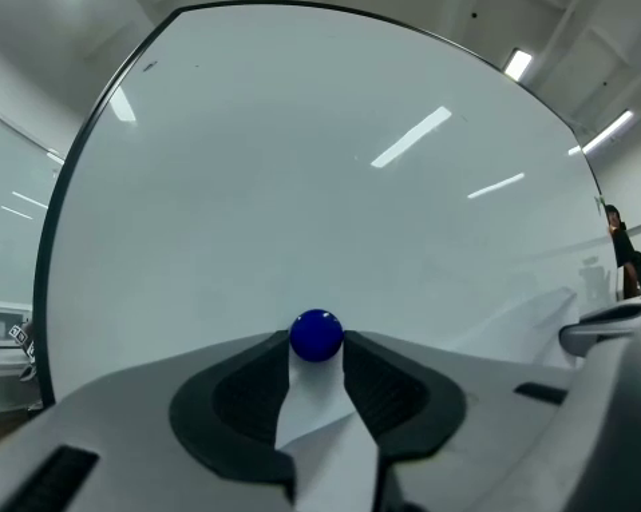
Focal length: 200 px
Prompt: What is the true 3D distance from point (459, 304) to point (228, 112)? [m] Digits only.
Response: 0.242

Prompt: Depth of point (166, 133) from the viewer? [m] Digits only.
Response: 0.125

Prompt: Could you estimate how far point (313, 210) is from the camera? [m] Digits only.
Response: 0.133

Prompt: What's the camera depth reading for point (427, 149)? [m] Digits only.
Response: 0.159

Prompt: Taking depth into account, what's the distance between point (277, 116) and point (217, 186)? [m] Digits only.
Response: 0.078

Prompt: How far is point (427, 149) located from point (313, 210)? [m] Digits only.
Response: 0.128

